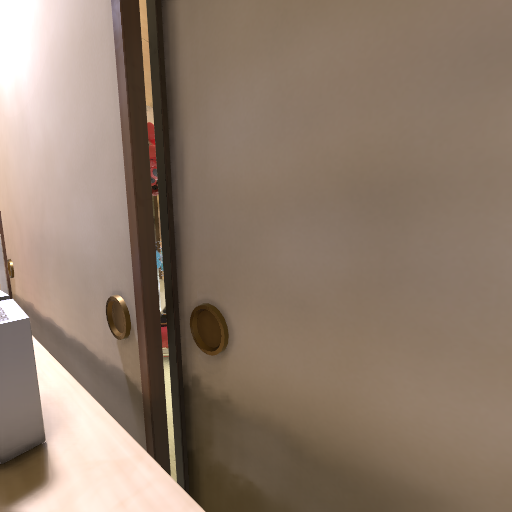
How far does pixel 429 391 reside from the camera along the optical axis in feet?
0.57

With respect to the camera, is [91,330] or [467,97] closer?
[467,97]

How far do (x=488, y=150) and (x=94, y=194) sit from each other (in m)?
0.44

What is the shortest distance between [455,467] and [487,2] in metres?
0.29

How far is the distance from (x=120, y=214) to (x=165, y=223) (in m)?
0.06

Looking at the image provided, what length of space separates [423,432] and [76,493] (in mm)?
290

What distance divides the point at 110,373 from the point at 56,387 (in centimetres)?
6.9

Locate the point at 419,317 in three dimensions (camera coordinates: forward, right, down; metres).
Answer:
(0.173, 0.114, 0.043)

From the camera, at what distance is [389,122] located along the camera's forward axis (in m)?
0.17

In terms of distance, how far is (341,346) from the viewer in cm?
20.9

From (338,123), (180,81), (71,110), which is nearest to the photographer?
(338,123)

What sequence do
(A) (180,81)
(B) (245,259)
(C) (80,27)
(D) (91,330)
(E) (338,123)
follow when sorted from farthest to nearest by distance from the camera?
(D) (91,330) > (C) (80,27) > (A) (180,81) > (B) (245,259) > (E) (338,123)

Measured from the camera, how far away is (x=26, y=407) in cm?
25.3

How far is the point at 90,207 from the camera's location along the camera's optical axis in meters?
0.38

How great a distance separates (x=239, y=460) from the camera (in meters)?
0.30

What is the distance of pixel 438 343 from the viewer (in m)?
0.17

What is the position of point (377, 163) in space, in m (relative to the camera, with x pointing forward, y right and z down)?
(0.178, 0.088, -0.067)

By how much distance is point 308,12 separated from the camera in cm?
19.6

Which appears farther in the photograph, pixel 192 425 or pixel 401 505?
pixel 192 425

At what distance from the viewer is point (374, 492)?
0.20 metres

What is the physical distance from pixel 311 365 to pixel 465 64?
9.47 inches

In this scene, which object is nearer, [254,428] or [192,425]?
[254,428]

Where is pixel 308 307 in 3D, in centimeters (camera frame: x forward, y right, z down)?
(22.4, 4.8, 4.7)
